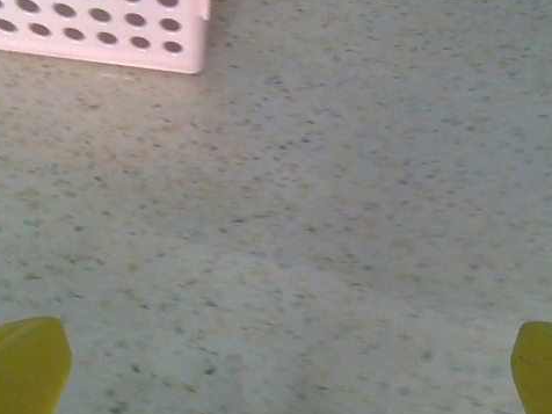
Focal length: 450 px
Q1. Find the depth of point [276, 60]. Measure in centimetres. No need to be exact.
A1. 24

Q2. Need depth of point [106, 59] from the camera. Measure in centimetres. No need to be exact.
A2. 22

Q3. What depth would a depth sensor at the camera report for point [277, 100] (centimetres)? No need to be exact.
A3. 23

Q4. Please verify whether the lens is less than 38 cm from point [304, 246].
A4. Yes.

